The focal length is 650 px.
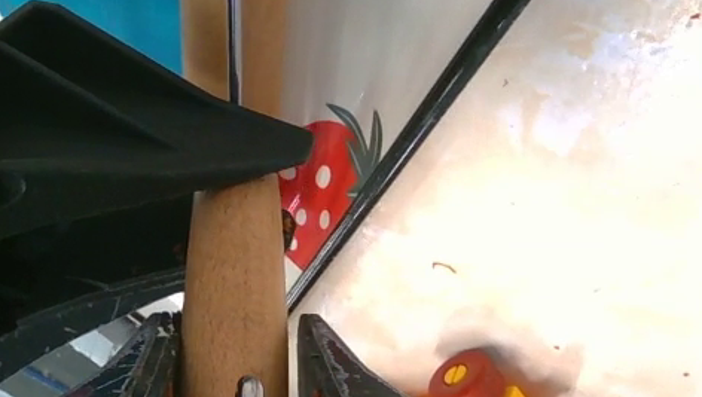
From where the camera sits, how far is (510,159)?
0.671 feet

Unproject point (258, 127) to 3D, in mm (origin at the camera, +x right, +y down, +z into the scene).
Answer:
(-24, -18, 163)

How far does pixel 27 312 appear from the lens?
14.0 cm

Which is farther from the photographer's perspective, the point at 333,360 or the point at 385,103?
the point at 385,103

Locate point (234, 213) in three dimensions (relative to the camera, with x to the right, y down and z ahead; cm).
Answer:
(-2.7, 0.3, 14.7)

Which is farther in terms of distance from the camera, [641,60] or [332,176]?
[332,176]

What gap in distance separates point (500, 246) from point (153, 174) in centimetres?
12.9

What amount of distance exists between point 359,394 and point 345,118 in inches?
5.22

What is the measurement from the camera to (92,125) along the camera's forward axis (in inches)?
5.51

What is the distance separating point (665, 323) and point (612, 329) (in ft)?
0.05

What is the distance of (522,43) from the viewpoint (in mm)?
183

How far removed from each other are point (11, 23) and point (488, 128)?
0.14m

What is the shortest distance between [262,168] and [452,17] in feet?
0.23

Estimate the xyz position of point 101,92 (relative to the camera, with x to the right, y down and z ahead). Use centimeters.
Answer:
(-6.0, -2.5, 14.9)

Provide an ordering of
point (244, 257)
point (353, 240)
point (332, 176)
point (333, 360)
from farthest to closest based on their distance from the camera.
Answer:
point (353, 240)
point (332, 176)
point (244, 257)
point (333, 360)

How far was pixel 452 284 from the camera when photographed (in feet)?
0.80

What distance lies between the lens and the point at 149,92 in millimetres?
156

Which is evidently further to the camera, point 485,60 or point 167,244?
point 485,60

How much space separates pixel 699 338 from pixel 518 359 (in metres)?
0.06

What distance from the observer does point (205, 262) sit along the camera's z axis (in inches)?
5.38

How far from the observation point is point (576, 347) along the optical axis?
0.780 ft

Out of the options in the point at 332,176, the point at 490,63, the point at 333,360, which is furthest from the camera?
the point at 332,176

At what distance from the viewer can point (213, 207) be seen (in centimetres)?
15.0
